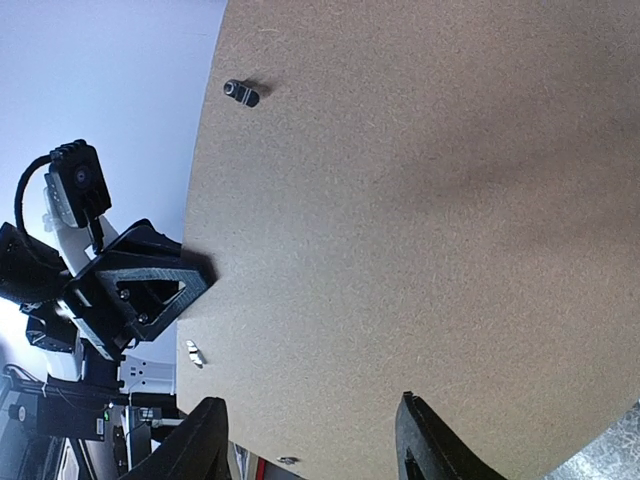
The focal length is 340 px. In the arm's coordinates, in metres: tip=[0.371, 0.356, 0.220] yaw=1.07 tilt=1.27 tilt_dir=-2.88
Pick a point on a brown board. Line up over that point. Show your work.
Brown board: at (414, 222)
Going straight down, the gripper lands at: (533, 371)
Offset right in the image ≈ -0.004 m
Offset up in the image ≈ 0.071 m
Image right, in the arm's axes = (cos(yaw), sin(yaw)) = (cos(1.07), sin(1.07)) = (0.480, 0.877)
Image up, in the arm's axes = (-sin(yaw), cos(yaw)) = (-0.877, 0.480)
Move = offset right × image right + offset up × image up = -0.004 × (0.480, 0.877) + 0.071 × (-0.877, 0.480) = (-0.064, 0.031) m
New position = tip + move = (0.371, 0.356) + (-0.064, 0.031) = (0.307, 0.387) m
Distance to move = √((-0.064)² + 0.031²) = 0.071 m
Lined up to begin with (within 0.02 m)? 0.071 ≥ 0.02, so no
